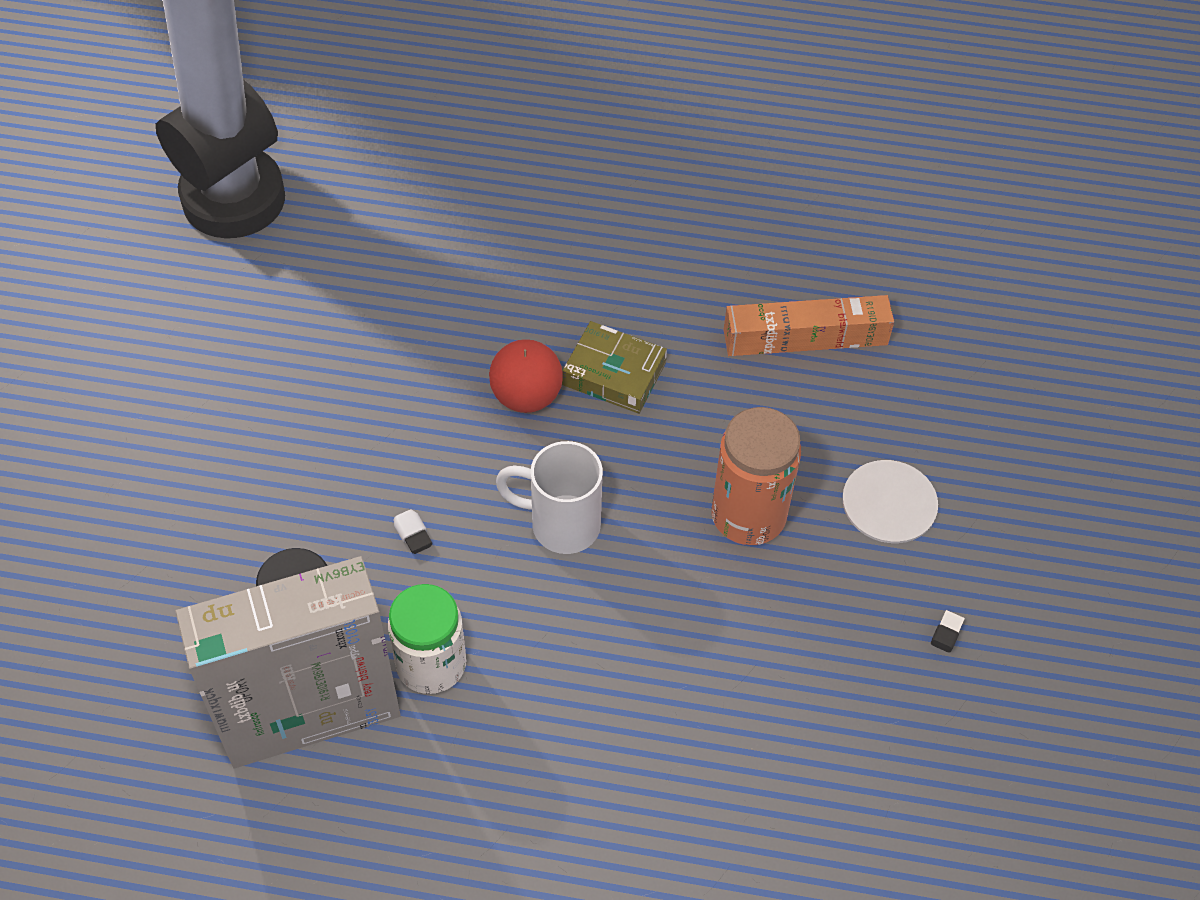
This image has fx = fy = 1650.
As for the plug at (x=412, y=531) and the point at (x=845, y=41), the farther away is the point at (x=845, y=41).
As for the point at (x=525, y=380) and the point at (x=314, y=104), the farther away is the point at (x=314, y=104).
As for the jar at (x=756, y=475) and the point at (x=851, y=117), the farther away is the point at (x=851, y=117).
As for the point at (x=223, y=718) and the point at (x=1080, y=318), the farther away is the point at (x=1080, y=318).
